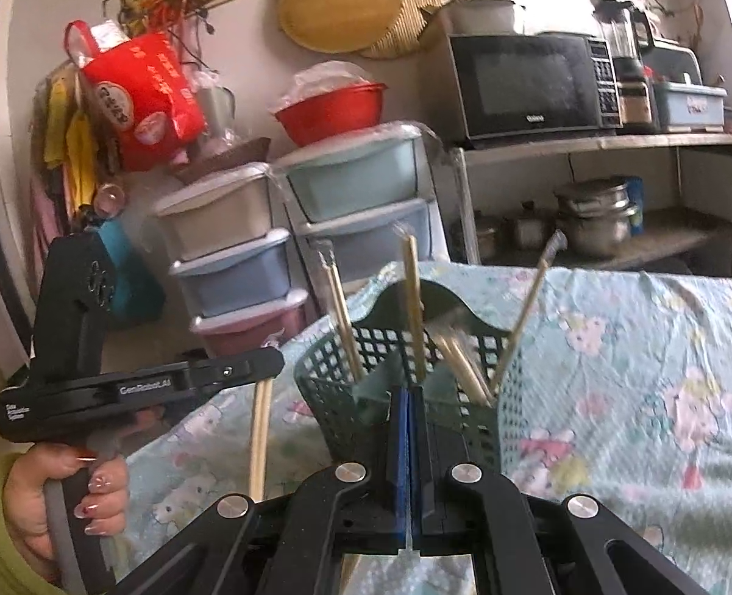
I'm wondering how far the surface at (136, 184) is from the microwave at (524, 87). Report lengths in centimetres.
About 117.0 centimetres.
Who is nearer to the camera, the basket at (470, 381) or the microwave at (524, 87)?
The basket.
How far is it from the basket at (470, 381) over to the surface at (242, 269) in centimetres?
About 77.2 centimetres.
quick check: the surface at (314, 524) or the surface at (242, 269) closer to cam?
The surface at (314, 524).
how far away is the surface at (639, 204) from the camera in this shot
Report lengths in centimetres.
About 94.3 centimetres.
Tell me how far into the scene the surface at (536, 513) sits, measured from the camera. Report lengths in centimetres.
About 6.5 centimetres.
